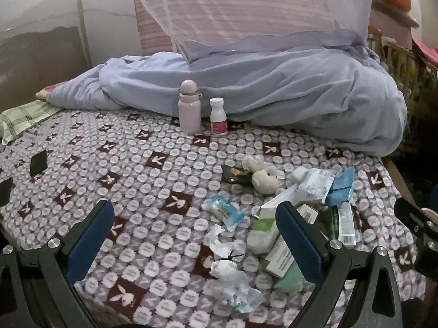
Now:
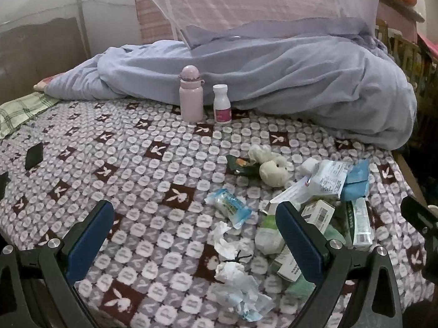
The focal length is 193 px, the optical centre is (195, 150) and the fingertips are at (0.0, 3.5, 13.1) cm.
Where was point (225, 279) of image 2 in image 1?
[219, 275]
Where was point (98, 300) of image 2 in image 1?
[104, 295]
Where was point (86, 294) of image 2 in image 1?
[92, 290]
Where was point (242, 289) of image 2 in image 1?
[235, 283]
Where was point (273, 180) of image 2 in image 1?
[264, 187]
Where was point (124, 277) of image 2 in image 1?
[128, 275]
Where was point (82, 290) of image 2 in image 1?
[88, 287]
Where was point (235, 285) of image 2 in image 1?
[229, 281]
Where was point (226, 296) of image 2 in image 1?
[220, 291]
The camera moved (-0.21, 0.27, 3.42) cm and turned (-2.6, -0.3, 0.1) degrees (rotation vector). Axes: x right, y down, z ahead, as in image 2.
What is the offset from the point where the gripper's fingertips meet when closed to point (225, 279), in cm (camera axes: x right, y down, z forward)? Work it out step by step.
In image 1: (219, 275)
Lens distortion: too large to triangulate
Depth ≈ 19.2 cm
Right of the camera ≈ 3.6 cm
Down from the camera ≈ 15.4 cm
Offset = (right, down, depth) - fingertips = (3.6, 15.4, 19.2) - (0.0, 3.5, 13.1) = (3.6, 11.9, 6.1) cm
If I closed now, would that point be between the fingertips? no
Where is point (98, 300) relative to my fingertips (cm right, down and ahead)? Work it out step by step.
In image 1: (104, 295)
Lens distortion: too large to triangulate
Depth ≈ 18.5 cm
Right of the camera ≈ -13.6 cm
Down from the camera ≈ 21.1 cm
Offset = (right, down, depth) - fingertips = (-13.6, 21.1, 18.5) - (0.0, 3.5, 13.1) = (-13.6, 17.6, 5.4) cm
If I closed now, would that point be between the fingertips? no
